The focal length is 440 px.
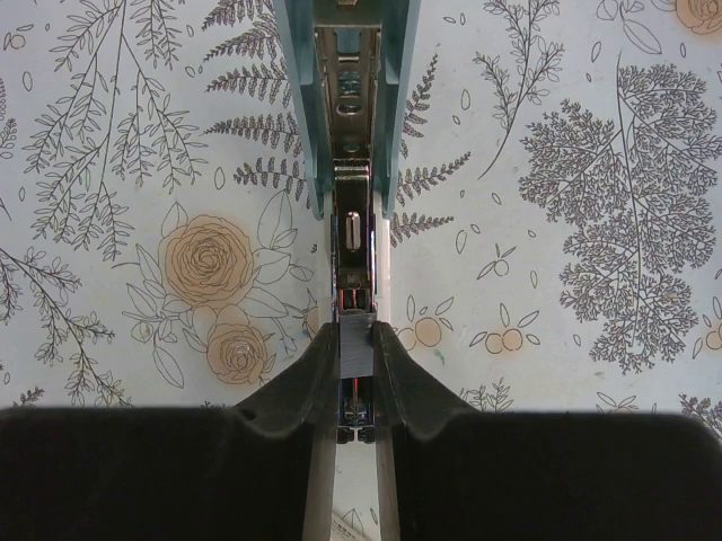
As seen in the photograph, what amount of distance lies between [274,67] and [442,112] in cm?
7.3

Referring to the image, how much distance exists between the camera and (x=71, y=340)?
18.8 cm

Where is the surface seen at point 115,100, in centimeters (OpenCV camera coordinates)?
(-10.3, -7.3, 18.4)

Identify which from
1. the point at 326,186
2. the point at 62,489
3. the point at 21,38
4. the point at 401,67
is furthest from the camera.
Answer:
the point at 21,38

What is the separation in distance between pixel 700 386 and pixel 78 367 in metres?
0.271

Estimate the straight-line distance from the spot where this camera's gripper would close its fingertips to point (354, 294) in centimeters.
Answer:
1.6

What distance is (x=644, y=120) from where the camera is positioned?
18.7 cm

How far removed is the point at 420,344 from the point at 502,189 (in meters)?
0.075

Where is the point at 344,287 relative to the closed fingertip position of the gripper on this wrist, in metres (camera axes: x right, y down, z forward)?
(-0.005, -0.015, 0.009)

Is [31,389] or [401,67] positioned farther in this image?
[31,389]

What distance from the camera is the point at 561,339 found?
0.191m

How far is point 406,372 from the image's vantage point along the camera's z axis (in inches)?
3.83

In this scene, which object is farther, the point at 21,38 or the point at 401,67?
the point at 21,38

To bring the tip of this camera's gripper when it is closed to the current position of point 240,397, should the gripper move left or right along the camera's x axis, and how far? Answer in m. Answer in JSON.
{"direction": "left", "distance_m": 0.051}

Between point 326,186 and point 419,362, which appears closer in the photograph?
point 326,186

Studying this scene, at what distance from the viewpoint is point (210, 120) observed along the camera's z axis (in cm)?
18.5

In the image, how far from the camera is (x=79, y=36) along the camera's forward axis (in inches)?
7.20

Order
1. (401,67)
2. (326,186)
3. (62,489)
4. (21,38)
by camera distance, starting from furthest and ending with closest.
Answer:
1. (21,38)
2. (326,186)
3. (401,67)
4. (62,489)

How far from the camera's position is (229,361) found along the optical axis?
7.47 inches

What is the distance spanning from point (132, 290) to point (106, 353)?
0.030 m

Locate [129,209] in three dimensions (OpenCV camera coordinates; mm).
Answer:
(-98, -28, 186)

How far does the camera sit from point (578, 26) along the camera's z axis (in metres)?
0.185

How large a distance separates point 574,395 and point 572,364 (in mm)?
14

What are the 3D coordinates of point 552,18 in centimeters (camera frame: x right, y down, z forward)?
(8.0, -10.8, 18.5)

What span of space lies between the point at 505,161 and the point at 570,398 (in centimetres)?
10.6

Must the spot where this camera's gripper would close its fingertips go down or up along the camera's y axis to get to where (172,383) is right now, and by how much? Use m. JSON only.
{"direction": "down", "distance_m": 0.028}

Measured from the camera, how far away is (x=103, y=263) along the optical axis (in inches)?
7.37
